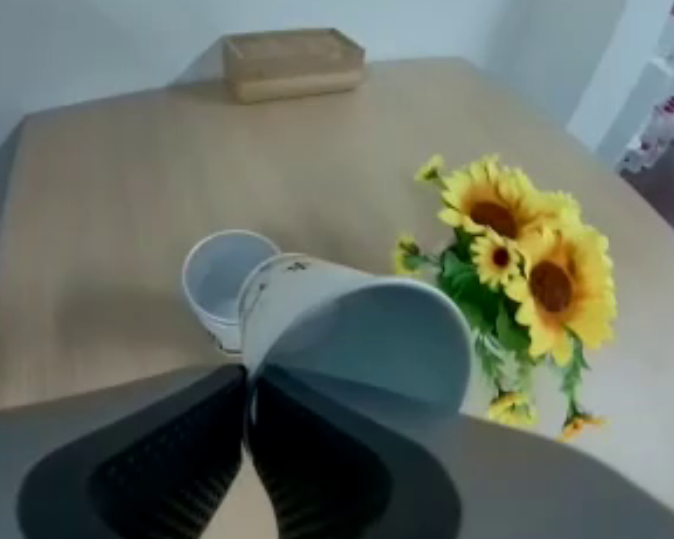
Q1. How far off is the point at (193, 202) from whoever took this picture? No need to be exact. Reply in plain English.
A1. I'd say 39 centimetres.

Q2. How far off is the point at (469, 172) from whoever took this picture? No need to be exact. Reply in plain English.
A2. I'd say 27 centimetres.

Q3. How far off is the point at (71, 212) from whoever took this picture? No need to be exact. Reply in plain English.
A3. I'd say 34 centimetres.

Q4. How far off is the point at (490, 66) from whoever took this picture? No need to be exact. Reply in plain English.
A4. I'd say 94 centimetres.

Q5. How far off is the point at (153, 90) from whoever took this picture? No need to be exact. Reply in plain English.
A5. I'd say 51 centimetres.

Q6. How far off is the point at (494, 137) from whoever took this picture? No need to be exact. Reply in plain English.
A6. I'd say 61 centimetres.

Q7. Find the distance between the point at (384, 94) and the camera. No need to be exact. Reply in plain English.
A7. Somewhere near 63 centimetres.

